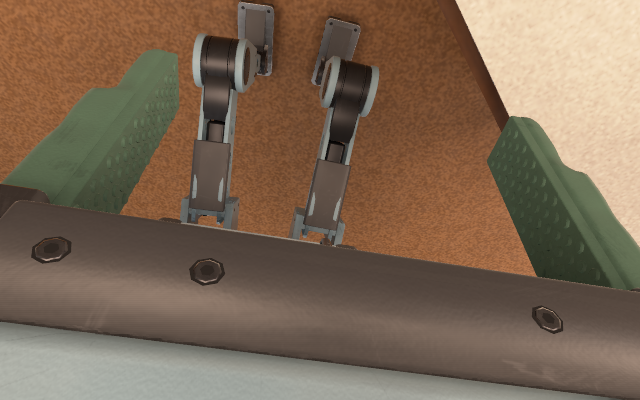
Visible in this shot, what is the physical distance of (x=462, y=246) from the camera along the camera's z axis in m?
1.742

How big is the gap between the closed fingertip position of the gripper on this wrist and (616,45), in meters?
0.378

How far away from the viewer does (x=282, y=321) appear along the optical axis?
5.7 centimetres

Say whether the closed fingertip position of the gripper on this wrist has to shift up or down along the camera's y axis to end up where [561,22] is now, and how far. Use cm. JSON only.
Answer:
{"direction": "up", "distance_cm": 12.7}

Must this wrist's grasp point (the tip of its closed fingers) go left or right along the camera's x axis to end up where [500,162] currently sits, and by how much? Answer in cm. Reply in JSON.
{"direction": "right", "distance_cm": 5.4}

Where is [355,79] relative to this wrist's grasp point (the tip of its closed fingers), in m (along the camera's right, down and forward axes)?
(0.054, -0.182, 0.618)

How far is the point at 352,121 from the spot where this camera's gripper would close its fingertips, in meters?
0.652

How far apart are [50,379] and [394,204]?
5.192 feet

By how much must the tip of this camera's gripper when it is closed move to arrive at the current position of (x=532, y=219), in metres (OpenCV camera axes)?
(0.053, 0.036, -0.024)

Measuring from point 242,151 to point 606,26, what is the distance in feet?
3.911

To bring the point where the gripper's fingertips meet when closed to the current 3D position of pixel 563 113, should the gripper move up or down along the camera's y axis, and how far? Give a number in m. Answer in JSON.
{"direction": "up", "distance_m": 0.059}

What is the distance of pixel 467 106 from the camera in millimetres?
1306

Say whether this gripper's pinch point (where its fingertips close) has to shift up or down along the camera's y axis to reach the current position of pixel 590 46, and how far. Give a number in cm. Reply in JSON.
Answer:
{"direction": "up", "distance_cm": 11.0}

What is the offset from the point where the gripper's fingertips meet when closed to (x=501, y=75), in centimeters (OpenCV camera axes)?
(16.8, -9.0, 27.4)

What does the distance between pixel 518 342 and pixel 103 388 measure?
53mm

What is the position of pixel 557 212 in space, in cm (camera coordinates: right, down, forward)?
(6.3, 0.3, 11.5)

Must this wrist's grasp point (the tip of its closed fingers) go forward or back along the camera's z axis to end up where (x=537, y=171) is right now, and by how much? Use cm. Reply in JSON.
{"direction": "back", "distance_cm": 2.2}

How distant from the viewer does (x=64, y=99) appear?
135.4cm

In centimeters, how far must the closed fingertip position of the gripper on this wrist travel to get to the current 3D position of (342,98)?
64.8

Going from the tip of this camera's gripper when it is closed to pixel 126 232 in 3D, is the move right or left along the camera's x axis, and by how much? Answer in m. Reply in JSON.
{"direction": "left", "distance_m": 0.036}
